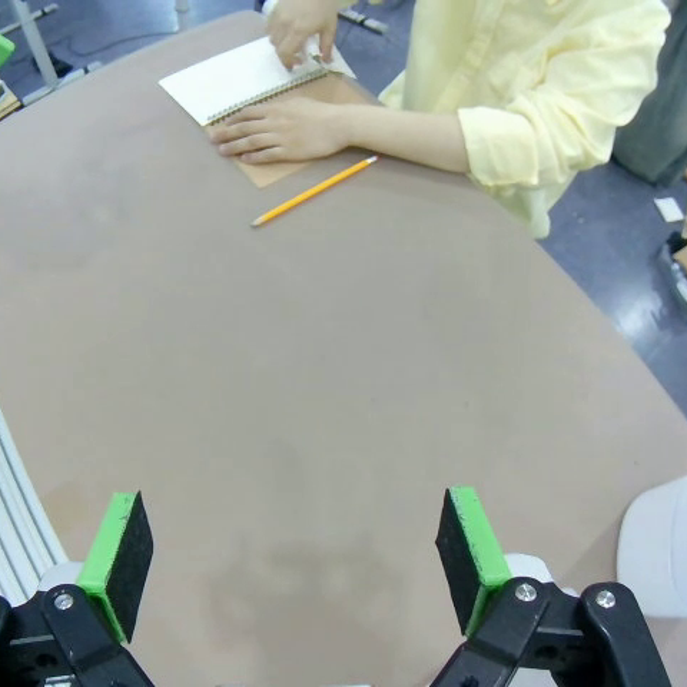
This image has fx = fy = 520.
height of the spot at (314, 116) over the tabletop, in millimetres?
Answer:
39
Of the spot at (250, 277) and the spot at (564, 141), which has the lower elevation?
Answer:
spot at (250, 277)
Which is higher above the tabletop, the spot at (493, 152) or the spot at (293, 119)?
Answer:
spot at (493, 152)
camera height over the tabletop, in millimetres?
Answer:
457
